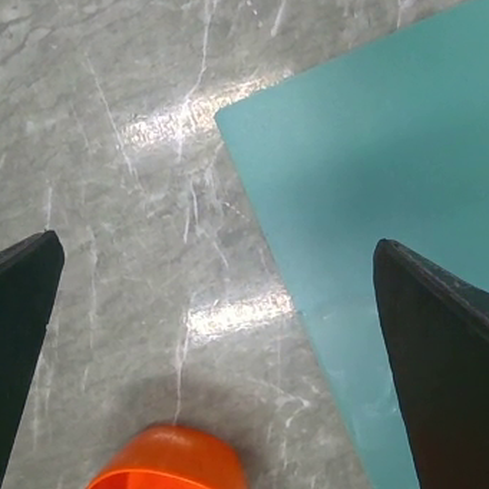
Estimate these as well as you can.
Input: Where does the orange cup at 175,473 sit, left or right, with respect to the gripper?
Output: left
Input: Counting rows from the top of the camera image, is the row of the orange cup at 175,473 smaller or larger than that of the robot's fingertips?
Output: larger
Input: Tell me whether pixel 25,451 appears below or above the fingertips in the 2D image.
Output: below
